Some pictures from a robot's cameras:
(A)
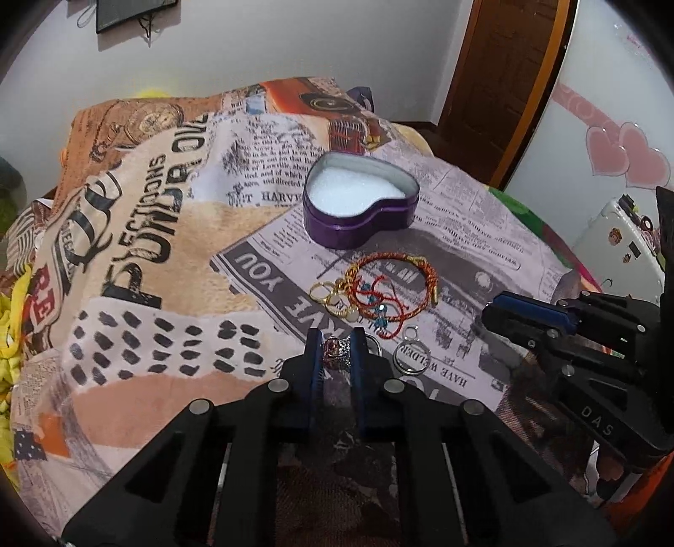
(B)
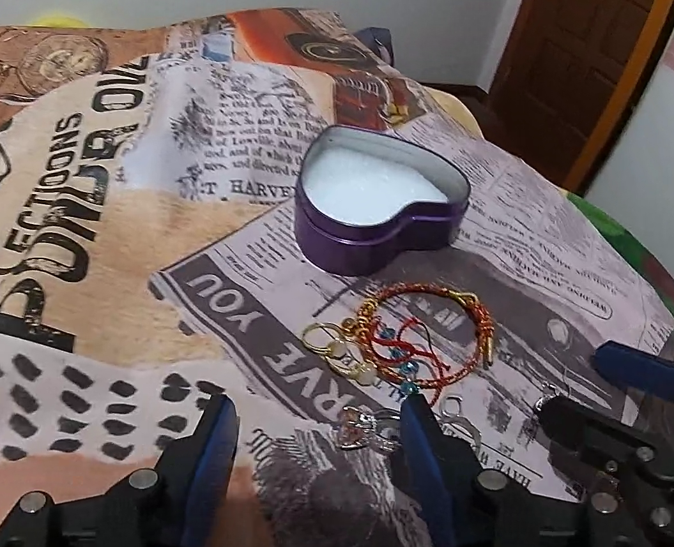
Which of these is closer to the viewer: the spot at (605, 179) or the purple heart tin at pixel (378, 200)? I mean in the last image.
The purple heart tin at pixel (378, 200)
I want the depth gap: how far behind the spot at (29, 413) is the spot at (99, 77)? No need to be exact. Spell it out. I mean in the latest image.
Six inches
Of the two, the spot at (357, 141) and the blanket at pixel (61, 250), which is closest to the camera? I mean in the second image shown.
The blanket at pixel (61, 250)
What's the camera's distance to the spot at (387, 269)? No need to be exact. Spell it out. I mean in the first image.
Seven inches
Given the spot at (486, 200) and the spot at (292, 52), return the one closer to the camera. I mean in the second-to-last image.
The spot at (486, 200)
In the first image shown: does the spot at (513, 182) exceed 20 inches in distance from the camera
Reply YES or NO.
YES
